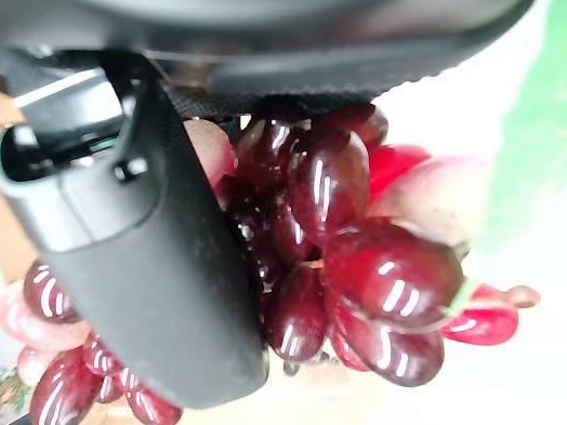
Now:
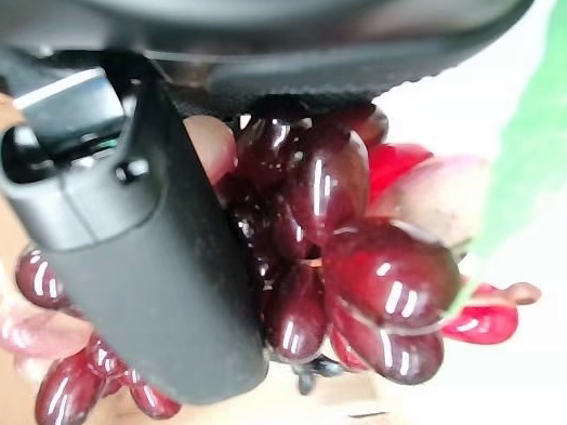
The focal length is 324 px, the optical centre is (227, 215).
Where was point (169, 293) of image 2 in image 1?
moved
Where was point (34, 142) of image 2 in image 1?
on the gripper
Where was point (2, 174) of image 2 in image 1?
on the gripper
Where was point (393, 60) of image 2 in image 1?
on the gripper
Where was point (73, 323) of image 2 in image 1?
hidden
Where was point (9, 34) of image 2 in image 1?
on the gripper
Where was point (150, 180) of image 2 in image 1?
on the gripper
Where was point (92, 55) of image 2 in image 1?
on the gripper
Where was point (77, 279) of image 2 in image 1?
on the gripper
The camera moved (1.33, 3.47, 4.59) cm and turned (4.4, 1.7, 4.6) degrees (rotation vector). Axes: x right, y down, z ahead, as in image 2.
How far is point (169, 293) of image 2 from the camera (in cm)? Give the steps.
In image 1: it moved, so can't triangulate
Estimated depth ≈ 6.6 cm
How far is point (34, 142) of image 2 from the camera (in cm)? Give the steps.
In image 1: it moves with the camera, so can't triangulate
Estimated depth ≈ 5.8 cm
